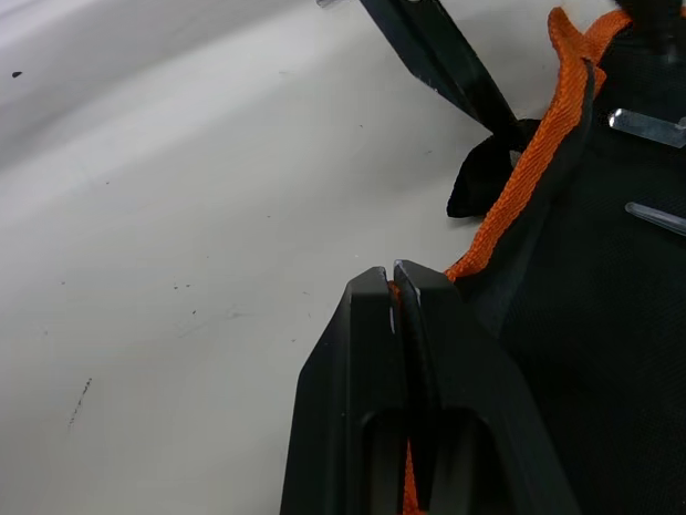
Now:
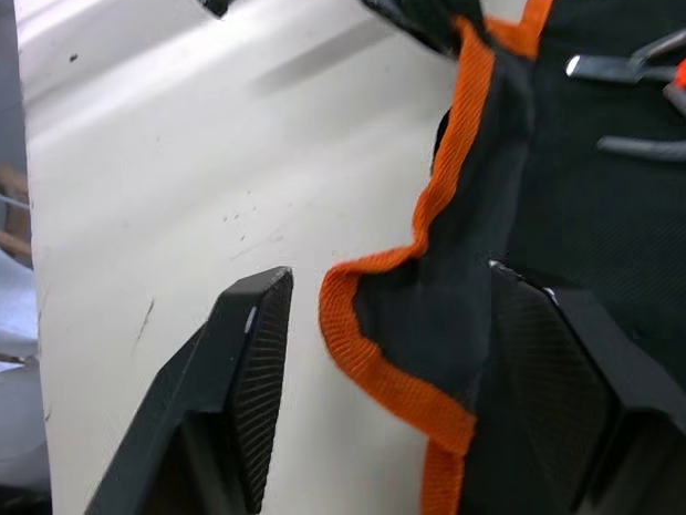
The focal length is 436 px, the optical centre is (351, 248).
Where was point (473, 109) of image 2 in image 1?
moved
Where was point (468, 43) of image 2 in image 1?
moved
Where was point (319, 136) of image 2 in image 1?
[283, 197]
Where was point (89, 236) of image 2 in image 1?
[21, 295]
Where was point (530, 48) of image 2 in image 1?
moved
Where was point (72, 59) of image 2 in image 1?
[16, 78]
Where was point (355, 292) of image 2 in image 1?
hidden
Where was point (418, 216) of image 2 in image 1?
moved
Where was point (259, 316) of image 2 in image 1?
on the gripper
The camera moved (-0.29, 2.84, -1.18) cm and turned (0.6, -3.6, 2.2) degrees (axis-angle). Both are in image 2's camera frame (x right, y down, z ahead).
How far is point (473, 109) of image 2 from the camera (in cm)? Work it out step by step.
Same point in image 1: it moved, so can't triangulate
Estimated depth ≈ 13.1 cm
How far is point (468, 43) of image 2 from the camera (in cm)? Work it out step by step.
Same point in image 1: it moved, so can't triangulate
Estimated depth ≈ 12.4 cm
